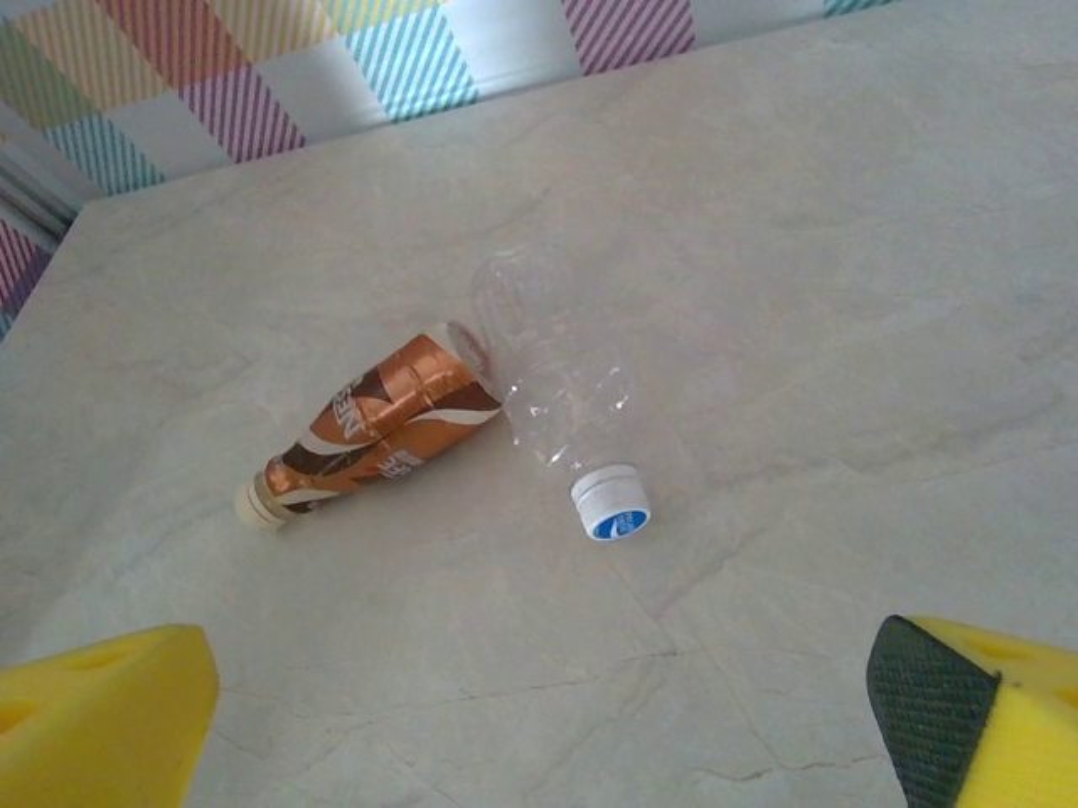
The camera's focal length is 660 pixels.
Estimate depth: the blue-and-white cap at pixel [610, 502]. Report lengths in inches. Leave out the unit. 11.1
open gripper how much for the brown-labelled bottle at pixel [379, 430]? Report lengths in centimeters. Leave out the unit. 5.5
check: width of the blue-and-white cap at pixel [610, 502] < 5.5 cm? yep
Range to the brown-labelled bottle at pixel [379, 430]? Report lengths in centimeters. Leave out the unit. 33.8
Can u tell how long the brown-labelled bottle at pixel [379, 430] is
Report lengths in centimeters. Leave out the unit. 16.3
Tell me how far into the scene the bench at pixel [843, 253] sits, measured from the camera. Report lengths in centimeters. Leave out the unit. 35.6
